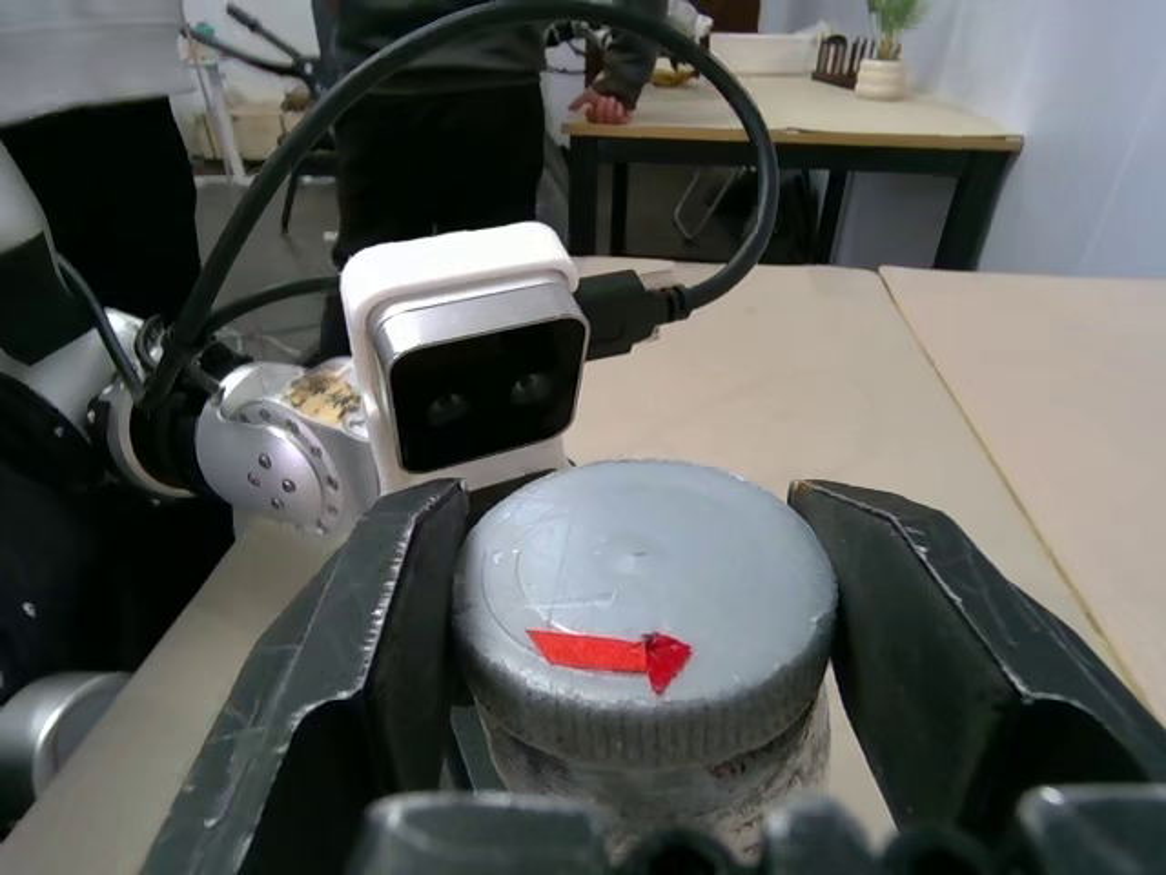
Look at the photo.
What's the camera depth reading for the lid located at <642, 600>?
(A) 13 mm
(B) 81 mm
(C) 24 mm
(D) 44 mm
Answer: (B) 81 mm
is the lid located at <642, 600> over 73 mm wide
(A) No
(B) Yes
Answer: (A) No
